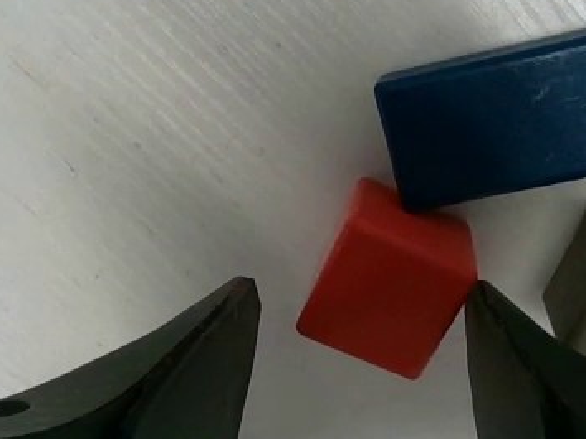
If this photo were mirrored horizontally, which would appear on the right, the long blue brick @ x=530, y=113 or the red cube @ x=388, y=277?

The red cube

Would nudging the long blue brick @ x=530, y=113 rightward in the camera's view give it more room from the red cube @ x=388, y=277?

Yes

